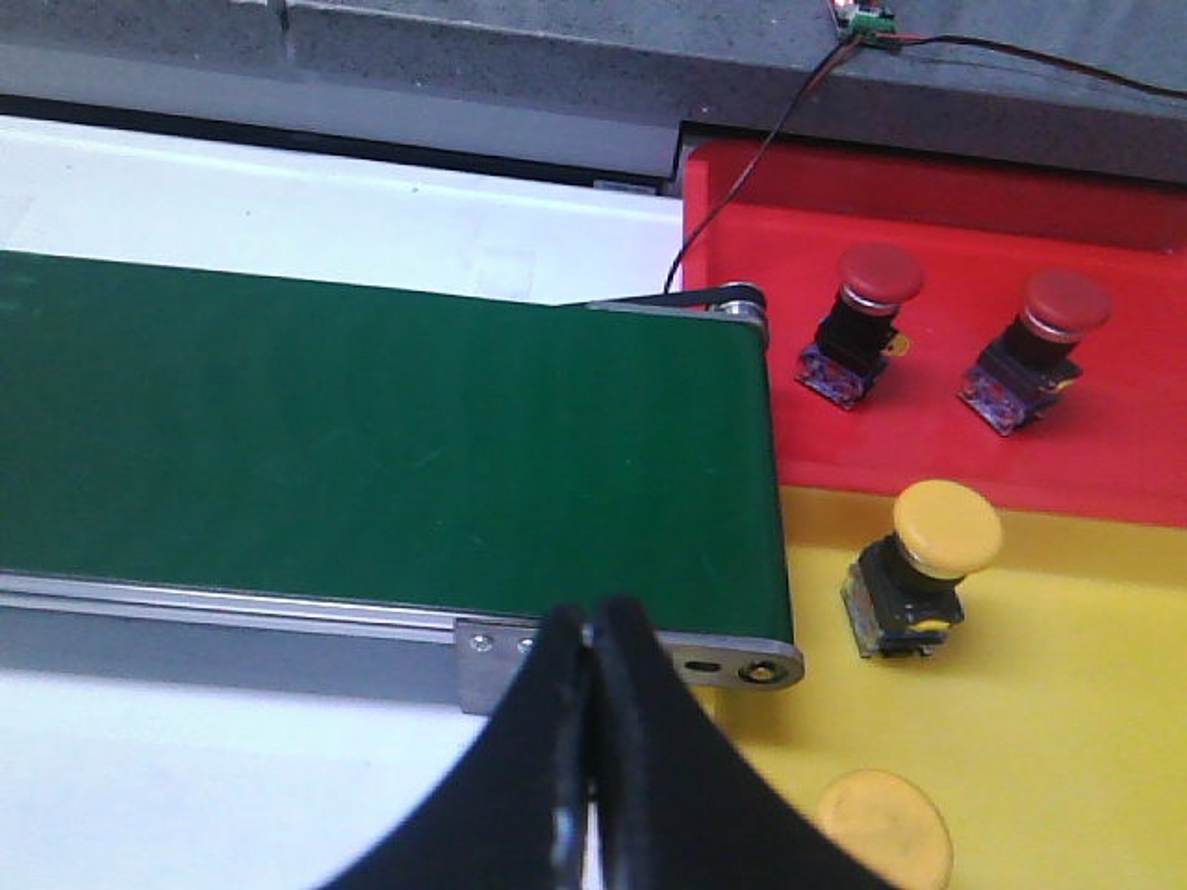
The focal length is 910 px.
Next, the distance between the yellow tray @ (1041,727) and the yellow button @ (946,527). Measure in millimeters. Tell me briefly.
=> About 101 mm.
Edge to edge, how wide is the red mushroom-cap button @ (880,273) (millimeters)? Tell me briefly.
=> I'd put it at 36 mm.
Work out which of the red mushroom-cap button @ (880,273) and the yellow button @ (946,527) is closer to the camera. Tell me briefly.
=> The yellow button is nearer.
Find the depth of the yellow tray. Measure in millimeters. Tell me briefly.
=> It's roughly 355 mm from the lens.
